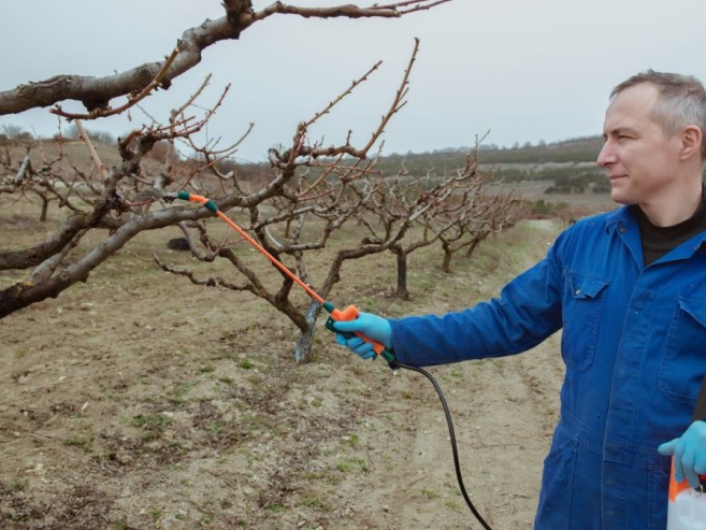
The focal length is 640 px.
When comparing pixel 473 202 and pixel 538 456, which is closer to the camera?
pixel 538 456

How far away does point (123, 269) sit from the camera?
10.5 meters

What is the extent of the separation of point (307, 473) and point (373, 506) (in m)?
0.59

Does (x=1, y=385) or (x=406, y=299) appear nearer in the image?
(x=1, y=385)

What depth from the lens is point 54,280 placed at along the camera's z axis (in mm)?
3023

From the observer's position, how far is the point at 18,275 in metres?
9.55

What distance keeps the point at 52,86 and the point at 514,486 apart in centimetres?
397

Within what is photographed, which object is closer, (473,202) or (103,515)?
(103,515)

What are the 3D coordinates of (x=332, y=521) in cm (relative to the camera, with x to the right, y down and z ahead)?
(-13, 163, 405)

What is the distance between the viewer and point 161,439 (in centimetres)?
473

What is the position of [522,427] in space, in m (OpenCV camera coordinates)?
(1.59, 1.52, 5.90)

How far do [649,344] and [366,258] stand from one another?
12103 mm

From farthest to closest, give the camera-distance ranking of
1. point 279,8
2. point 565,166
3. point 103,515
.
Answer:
point 565,166 > point 103,515 > point 279,8

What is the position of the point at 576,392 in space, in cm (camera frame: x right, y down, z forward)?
(67, 38, 187)

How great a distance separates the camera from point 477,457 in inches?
204

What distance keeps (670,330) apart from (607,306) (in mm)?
194

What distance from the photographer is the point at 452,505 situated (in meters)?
4.30

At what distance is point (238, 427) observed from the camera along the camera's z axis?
510 cm

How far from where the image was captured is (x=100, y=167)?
9.31 feet

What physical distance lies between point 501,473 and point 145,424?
274 centimetres

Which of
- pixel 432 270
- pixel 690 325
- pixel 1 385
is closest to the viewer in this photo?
pixel 690 325

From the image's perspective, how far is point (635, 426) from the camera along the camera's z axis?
66.2 inches

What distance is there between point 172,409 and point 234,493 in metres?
1.26
